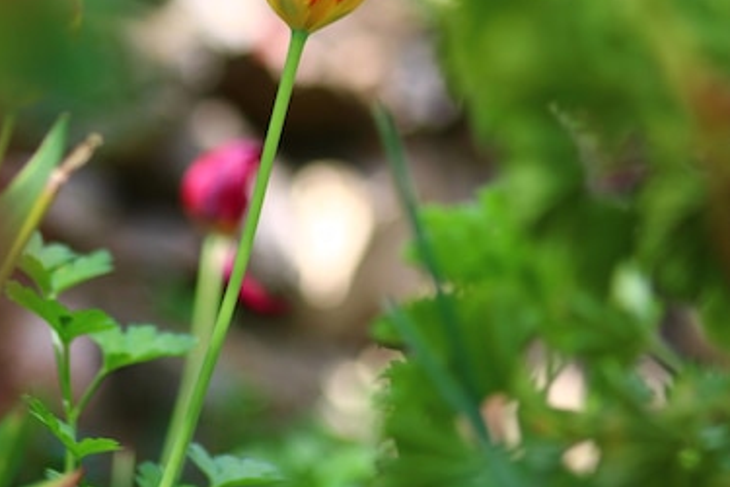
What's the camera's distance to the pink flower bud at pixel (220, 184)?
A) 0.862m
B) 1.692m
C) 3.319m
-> A
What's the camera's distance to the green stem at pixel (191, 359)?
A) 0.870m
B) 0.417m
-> A
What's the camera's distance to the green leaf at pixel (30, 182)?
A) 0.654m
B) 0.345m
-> A
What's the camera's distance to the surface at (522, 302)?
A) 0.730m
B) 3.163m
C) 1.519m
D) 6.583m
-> A
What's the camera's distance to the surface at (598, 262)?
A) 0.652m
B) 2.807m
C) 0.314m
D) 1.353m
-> A
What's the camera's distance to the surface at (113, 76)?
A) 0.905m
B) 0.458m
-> B
